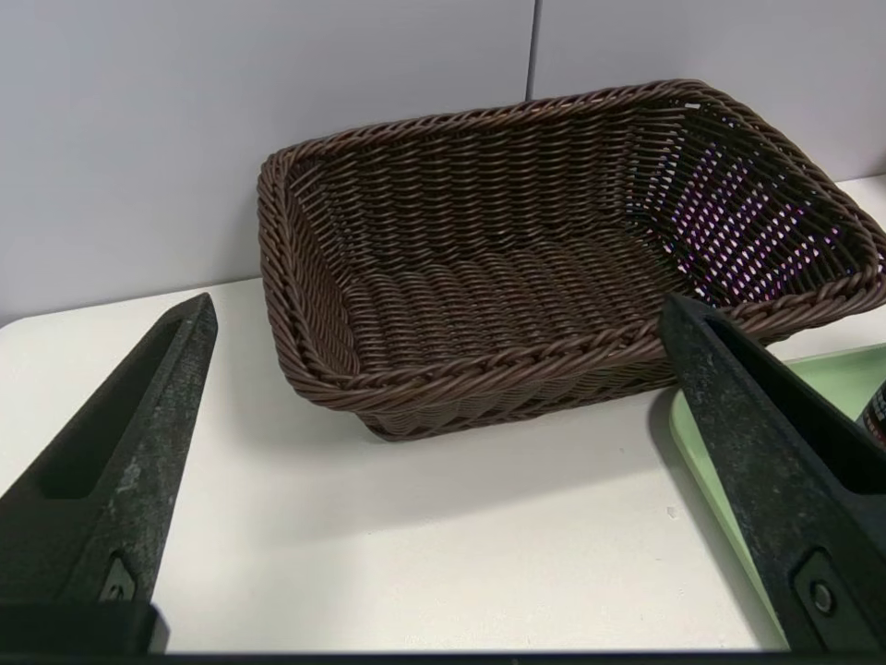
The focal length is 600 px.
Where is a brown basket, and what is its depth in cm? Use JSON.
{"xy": [482, 236], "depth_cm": 42.0}
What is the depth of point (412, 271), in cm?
42.1
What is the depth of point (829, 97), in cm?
41.4
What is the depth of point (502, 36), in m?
0.347
